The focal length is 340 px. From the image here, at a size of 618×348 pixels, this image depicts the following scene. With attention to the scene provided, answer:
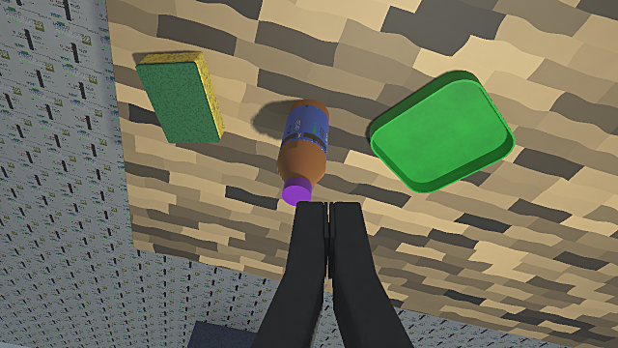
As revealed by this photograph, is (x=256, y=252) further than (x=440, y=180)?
Yes

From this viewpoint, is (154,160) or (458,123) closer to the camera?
(458,123)

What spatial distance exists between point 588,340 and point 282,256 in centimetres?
75.1

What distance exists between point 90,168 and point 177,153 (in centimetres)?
162.7

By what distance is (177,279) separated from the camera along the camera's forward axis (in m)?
2.537

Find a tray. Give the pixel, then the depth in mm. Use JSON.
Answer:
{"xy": [441, 133], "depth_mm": 450}

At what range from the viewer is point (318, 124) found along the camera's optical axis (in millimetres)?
401

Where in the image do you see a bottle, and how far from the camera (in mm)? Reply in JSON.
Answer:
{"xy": [303, 150], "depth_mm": 359}

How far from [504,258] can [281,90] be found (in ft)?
1.654

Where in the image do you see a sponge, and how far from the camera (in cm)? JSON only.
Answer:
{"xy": [182, 97], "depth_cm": 41.2}

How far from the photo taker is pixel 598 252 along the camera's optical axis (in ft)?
1.926

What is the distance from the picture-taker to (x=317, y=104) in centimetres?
42.9

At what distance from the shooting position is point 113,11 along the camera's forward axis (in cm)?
38.3

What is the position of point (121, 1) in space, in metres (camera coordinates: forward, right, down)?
(0.375, -0.206, -0.189)

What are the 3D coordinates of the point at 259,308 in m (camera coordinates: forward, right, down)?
(2.736, -0.398, 1.078)

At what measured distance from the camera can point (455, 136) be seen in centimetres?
45.1

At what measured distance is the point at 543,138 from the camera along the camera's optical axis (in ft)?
1.461

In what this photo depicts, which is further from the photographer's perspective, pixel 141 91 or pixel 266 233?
pixel 266 233

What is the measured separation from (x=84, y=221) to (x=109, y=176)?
20.89 inches

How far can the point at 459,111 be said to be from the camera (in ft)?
1.398
